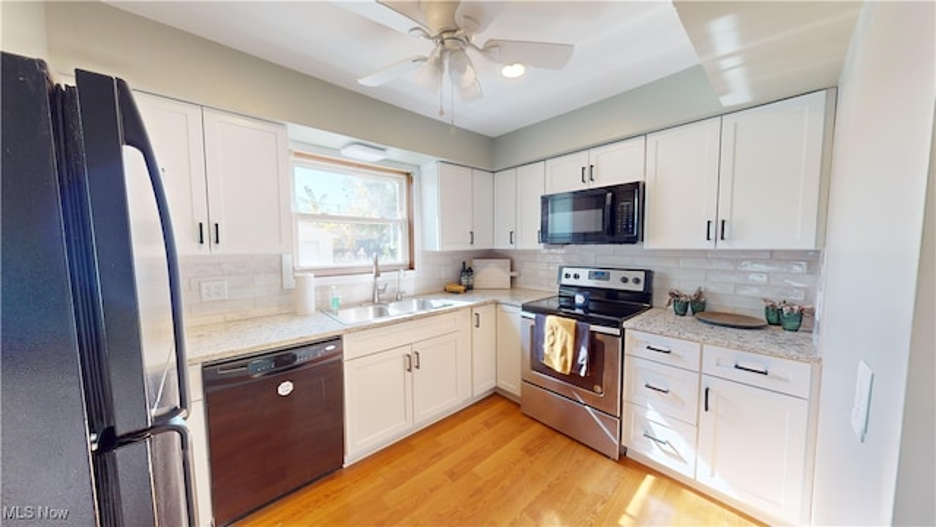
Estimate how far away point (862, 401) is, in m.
0.690
